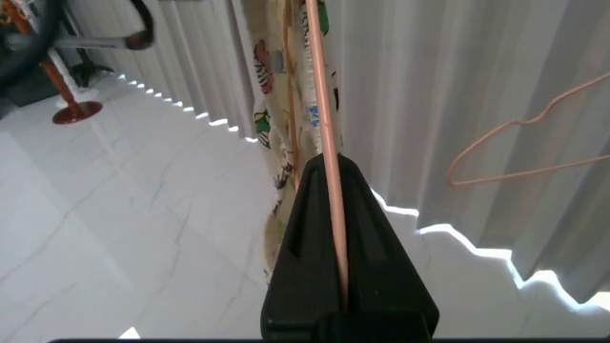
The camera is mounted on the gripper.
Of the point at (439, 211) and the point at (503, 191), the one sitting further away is the point at (439, 211).
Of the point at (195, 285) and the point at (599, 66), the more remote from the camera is the point at (195, 285).
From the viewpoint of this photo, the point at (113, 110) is 255 cm away.
